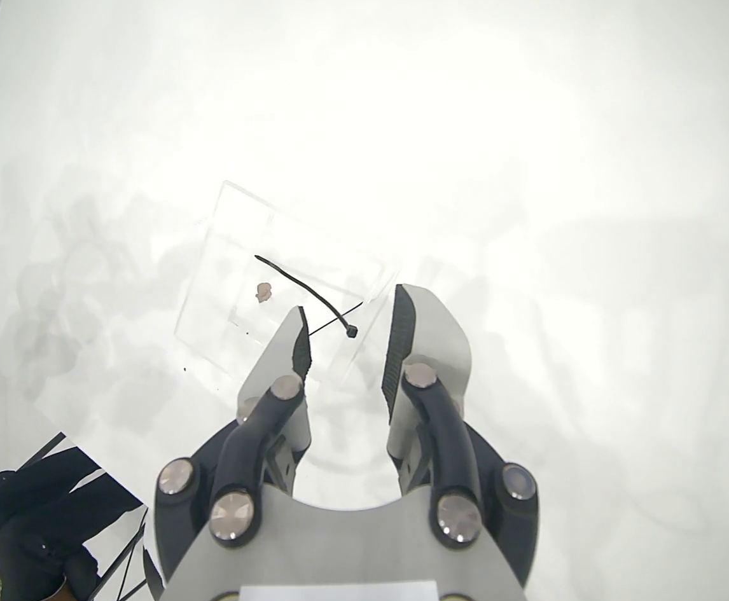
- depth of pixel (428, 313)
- 0.098 m
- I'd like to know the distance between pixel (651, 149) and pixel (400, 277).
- 0.137 m
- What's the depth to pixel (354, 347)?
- 0.190 m
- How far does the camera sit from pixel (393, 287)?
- 0.178 m
